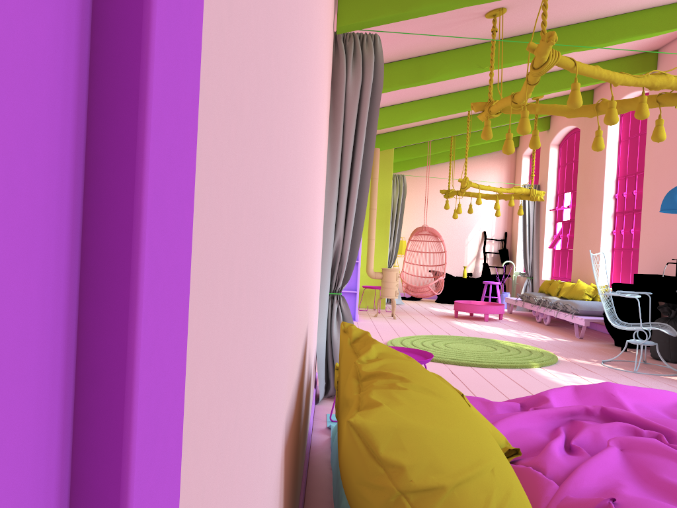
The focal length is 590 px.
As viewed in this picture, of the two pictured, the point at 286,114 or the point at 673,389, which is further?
the point at 673,389

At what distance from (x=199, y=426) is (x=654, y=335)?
24.9 feet

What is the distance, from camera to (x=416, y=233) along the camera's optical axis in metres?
10.9

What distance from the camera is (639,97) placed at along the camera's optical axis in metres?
4.33

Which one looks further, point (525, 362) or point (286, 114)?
point (525, 362)

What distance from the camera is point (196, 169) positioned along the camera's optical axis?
32cm

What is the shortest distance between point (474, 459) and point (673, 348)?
6.42 m

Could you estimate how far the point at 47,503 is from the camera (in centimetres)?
20

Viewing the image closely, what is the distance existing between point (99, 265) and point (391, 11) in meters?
4.32

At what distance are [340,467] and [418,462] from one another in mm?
251

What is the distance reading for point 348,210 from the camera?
4.46 metres

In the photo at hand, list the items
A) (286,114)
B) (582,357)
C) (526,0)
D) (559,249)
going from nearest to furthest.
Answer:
1. (286,114)
2. (526,0)
3. (582,357)
4. (559,249)

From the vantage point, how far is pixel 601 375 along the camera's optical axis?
574cm

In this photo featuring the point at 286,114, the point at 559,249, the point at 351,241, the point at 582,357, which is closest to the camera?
the point at 286,114

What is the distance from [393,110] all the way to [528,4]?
304cm

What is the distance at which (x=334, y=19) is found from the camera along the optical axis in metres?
4.32

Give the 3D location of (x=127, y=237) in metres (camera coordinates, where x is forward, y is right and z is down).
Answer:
(0.22, -0.08, -0.01)

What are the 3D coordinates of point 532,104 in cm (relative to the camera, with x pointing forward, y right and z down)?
(518, 171, -138)

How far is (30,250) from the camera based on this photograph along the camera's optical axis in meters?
0.18

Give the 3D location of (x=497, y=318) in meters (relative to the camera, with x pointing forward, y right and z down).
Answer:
(10.67, 2.89, 1.05)

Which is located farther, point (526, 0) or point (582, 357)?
point (582, 357)

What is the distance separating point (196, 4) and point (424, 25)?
5440 mm

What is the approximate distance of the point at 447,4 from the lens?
13.7 feet
